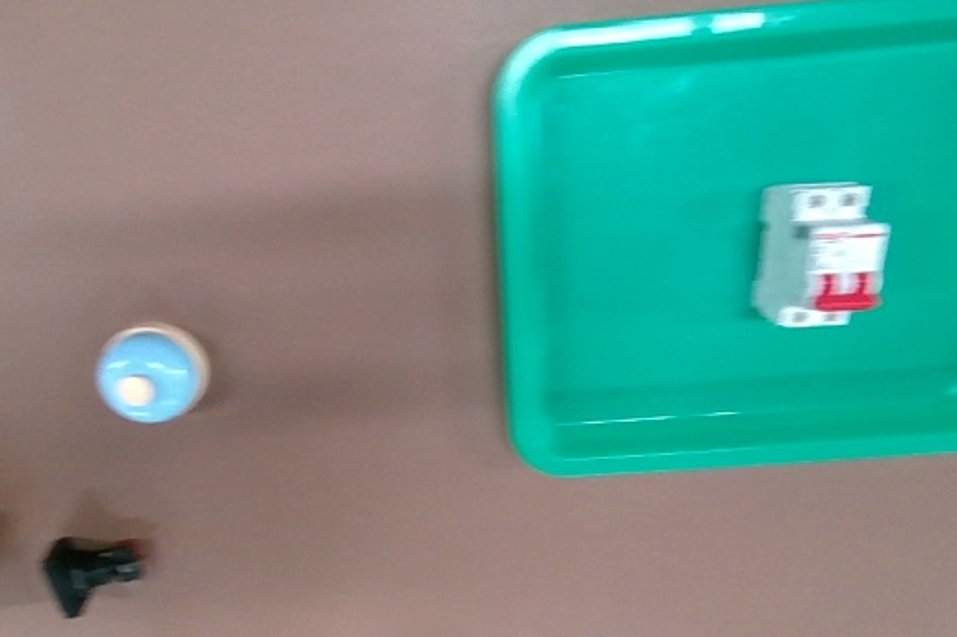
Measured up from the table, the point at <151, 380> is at 3.8 cm.
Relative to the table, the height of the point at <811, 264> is 6.3 cm.
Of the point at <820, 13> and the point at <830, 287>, the point at <830, 287> is higher.
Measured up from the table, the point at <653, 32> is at 2.5 cm.
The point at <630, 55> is 1.5 cm above the table.
